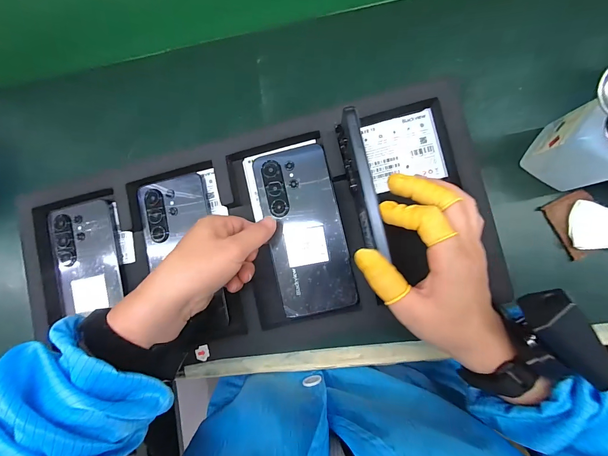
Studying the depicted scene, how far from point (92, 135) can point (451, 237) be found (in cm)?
40.7

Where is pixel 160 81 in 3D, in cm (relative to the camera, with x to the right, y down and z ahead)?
(-17.1, -17.4, 35.5)

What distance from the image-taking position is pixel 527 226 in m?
0.305

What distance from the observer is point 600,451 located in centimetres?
21.6

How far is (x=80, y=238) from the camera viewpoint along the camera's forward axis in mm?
338

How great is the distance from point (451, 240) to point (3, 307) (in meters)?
0.565

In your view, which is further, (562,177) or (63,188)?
(63,188)

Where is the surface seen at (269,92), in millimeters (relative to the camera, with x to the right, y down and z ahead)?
(-40, -155, 341)

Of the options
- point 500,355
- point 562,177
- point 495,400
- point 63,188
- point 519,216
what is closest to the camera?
point 500,355

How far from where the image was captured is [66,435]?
0.621ft

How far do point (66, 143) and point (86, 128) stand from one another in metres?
0.031

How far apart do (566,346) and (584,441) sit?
3.72 inches

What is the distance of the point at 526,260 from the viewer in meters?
0.303

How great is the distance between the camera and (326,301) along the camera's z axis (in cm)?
30.0

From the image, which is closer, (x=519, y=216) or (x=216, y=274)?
(x=216, y=274)

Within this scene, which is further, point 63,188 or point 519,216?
point 63,188

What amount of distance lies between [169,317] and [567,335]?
0.271 m

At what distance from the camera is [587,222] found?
0.923 feet

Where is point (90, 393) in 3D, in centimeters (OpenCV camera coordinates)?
(-14.2, 11.0, 19.8)

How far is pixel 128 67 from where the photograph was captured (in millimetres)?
357

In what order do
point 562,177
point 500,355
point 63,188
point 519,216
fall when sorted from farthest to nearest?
point 63,188 > point 519,216 > point 562,177 > point 500,355

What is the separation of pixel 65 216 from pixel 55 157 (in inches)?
3.13

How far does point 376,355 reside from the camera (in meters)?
0.315
